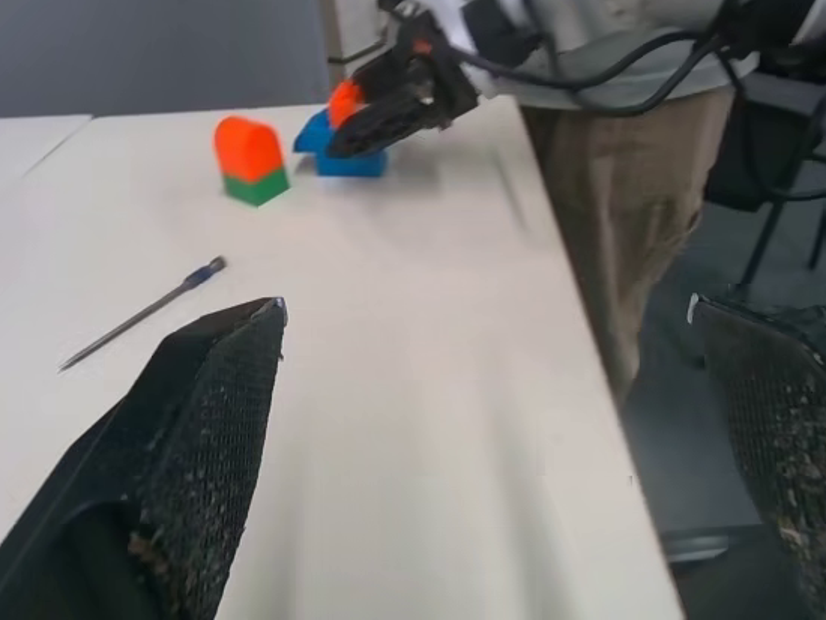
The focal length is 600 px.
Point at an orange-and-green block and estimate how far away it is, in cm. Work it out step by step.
Location: (248, 146)
Endpoints: (240, 117), (261, 203)
Apparent size = √((261 − 240)² + (203 − 117)²) = 89 px
Actual size ≈ 5.7 cm
Depth = focal length × actual size ÷ apparent size = 600 × 5.7 ÷ 89 = 38.4 cm
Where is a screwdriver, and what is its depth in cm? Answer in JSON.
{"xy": [208, 270], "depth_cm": 33.4}
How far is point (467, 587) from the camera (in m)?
0.190
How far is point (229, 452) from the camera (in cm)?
7.6
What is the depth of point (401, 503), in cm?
21.4
